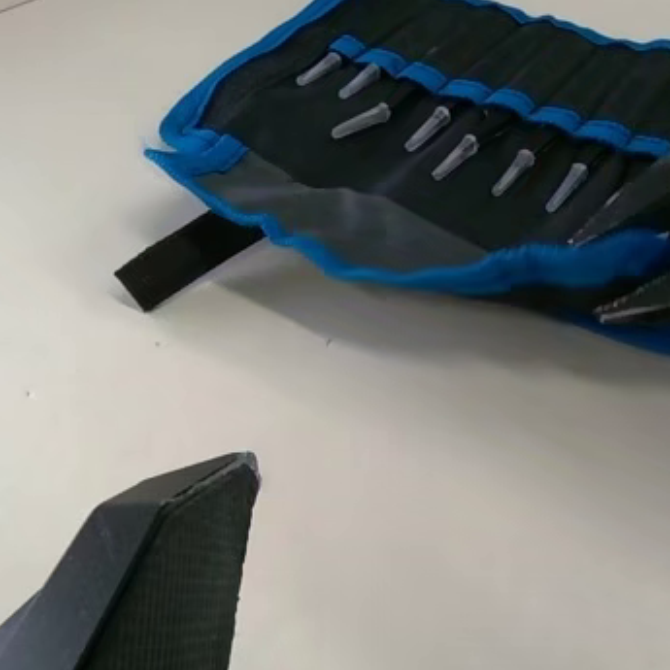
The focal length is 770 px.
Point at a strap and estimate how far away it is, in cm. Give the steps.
Position in the image: (187, 255)
Edges: (126, 293), (236, 224)
Size in pixels = √((236 - 126)² + (293 - 224)²) = 130 px
True size ≈ 4.1 cm
Distance from the camera = focal length · true size / size in pixels = 770 · 4.1 / 130 = 24.3 cm
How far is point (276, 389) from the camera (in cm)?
21.1
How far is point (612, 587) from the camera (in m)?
0.179
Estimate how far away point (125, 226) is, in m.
0.251
